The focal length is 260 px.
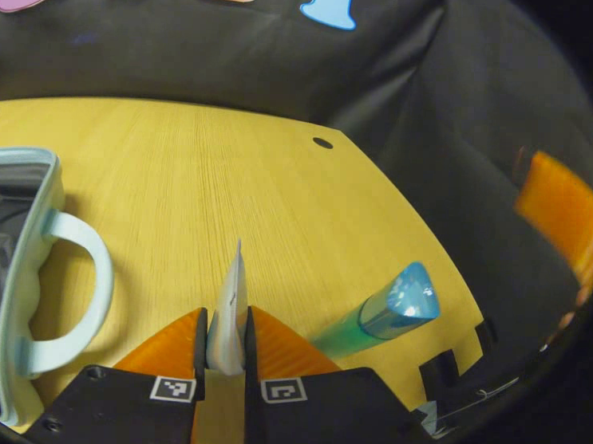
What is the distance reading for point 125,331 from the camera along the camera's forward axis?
0.496 ft

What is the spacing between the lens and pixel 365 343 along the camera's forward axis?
0.150 meters

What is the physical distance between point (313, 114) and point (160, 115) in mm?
415

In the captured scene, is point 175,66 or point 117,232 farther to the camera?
point 175,66

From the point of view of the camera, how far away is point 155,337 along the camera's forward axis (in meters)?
0.091

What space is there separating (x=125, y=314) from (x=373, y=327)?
18.4 cm

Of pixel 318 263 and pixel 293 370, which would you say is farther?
pixel 318 263

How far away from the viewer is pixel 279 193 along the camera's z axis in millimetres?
374

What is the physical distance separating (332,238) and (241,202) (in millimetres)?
134

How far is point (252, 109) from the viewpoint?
23.40 inches

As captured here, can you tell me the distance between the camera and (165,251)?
0.732ft

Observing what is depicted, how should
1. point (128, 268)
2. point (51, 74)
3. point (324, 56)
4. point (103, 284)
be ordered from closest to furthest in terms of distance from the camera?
1. point (103, 284)
2. point (128, 268)
3. point (51, 74)
4. point (324, 56)

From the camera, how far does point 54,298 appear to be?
0.418 ft

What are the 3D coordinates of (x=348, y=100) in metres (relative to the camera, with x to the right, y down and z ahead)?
(0.171, -0.387, 0.656)

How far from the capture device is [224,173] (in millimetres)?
358

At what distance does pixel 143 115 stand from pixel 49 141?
201 millimetres

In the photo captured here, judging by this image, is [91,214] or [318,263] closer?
[91,214]

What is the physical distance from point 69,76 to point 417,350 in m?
0.861

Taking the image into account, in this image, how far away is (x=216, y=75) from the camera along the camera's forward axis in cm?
48.0

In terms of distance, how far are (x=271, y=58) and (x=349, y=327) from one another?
2.060 ft

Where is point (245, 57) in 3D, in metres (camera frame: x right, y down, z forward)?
(-0.091, -0.432, 0.470)

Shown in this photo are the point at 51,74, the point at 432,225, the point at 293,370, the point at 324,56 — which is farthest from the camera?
the point at 432,225

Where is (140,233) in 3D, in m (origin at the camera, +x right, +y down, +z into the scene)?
(-0.156, 0.016, 0.223)
